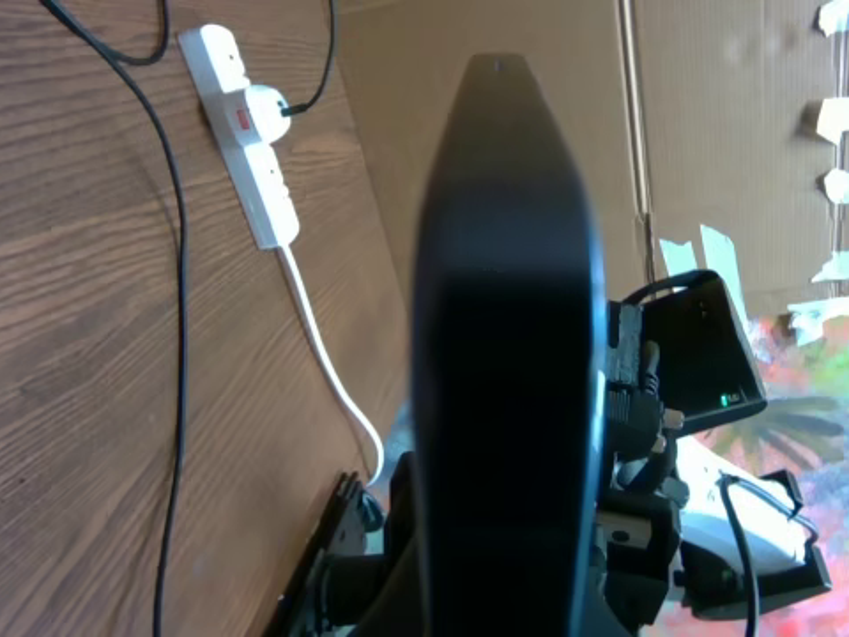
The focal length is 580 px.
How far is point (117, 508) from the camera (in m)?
0.366
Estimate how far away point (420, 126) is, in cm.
89.9
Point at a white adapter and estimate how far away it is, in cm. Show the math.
Pixel: (243, 105)
Opposite edges: (219, 144), (287, 119)
Size in pixels = √((287 − 219)² + (144 − 119)²) = 72 px
Real size ≈ 6.6 cm
Depth = focal length × real size / size in pixels = 580 × 6.6 / 72 = 53.2 cm
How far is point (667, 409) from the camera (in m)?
0.237
